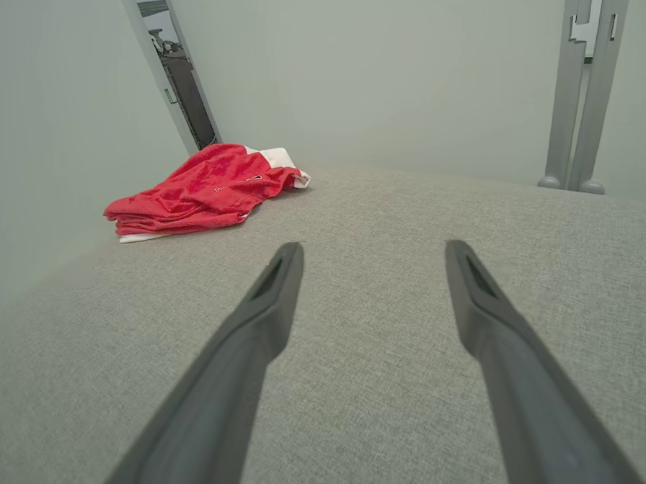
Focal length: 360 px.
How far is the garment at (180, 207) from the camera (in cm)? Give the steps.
Real span ≈ 24.6 cm
Endpoints: (121, 241), (286, 150)
Apparent span = √((286 - 121)² + (241 - 150)²) = 188 px
Distance from the camera = focal length × real span / apparent span = 360 × 24.6 / 188 = 47.1 cm
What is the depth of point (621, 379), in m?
0.187
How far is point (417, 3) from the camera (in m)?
0.625
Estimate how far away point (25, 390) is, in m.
0.273
